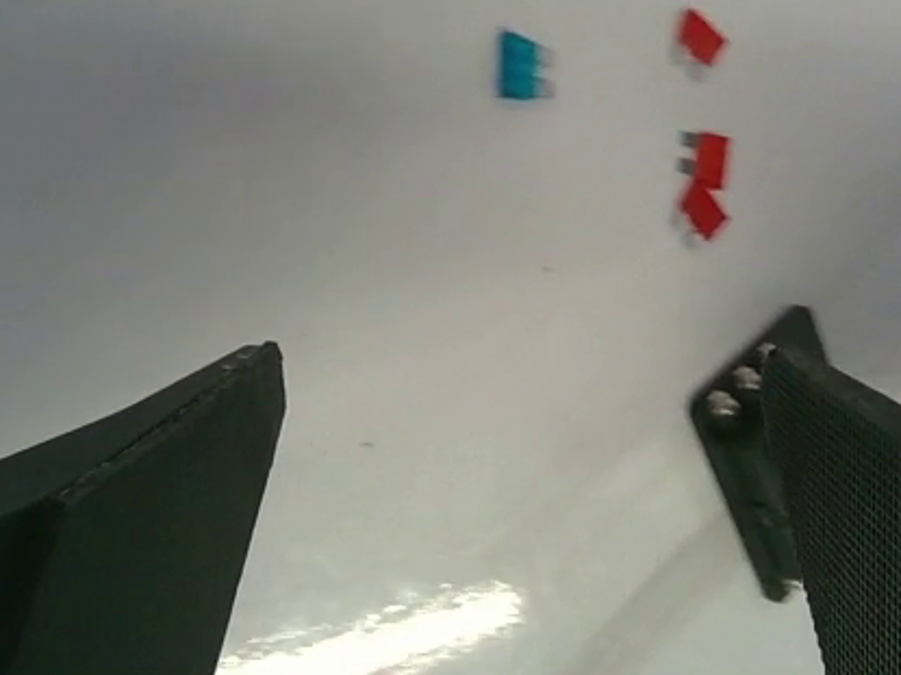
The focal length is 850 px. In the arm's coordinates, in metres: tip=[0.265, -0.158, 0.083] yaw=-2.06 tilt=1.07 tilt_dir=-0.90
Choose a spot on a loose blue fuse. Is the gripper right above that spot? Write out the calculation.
Loose blue fuse: pixel (522, 68)
Going straight down, the gripper lands at: (315, 340)
Error right in the image ≈ 0.060 m
Error up in the image ≈ 0.076 m
Image right, in the arm's axes = (cos(yaw), sin(yaw)) = (cos(-2.06), sin(-2.06)) = (-0.470, -0.883)
Image up, in the arm's axes = (-sin(yaw), cos(yaw)) = (0.883, -0.470)
Move = error right · image right + error up · image up = 0.060 · (-0.470, -0.883) + 0.076 · (0.883, -0.470) = (0.039, -0.089) m
New position = tip + move = (0.265, -0.158) + (0.039, -0.089) = (0.304, -0.247) m
Distance to move = √(0.039² + (-0.089)²) = 0.097 m
Lined up (within 0.02 m)? 0.097 ≥ 0.02, so no
